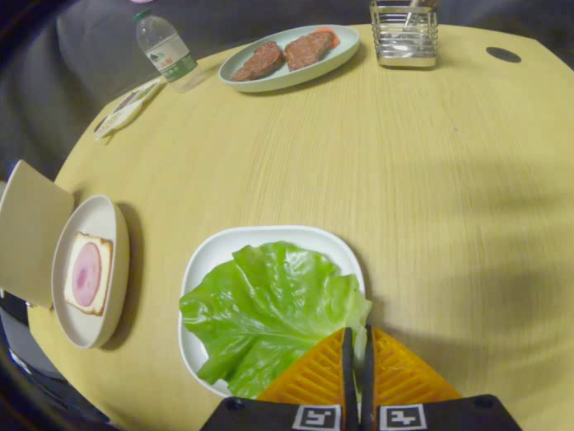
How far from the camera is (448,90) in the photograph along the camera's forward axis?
234mm

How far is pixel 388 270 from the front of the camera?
0.17 meters

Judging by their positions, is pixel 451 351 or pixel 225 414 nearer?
pixel 225 414

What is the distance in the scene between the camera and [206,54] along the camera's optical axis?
55.8 centimetres

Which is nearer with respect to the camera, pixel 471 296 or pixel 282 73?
pixel 471 296

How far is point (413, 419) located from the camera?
5.0cm

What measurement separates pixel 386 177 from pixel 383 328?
0.13m

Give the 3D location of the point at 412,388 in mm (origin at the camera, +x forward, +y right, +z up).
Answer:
(73, 41, -74)

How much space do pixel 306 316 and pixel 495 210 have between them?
6.40 inches

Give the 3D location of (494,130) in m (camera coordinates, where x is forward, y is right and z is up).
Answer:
(0.190, 0.189, 0.100)

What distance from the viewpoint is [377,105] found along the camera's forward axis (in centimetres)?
24.9

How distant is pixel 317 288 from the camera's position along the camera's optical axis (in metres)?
0.17

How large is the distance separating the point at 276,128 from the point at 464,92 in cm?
21.5

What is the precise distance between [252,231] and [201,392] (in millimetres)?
161

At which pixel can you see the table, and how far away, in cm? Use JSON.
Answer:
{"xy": [488, 194], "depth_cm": 16.5}

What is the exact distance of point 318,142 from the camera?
0.803ft

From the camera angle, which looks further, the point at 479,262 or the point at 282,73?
the point at 282,73

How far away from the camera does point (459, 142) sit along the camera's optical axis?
19.6 cm

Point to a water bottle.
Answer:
(165, 48)

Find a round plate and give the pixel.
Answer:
[109,223]

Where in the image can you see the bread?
(88,274)

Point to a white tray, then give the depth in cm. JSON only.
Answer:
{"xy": [217, 248], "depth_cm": 20.7}

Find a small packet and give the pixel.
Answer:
[124,110]
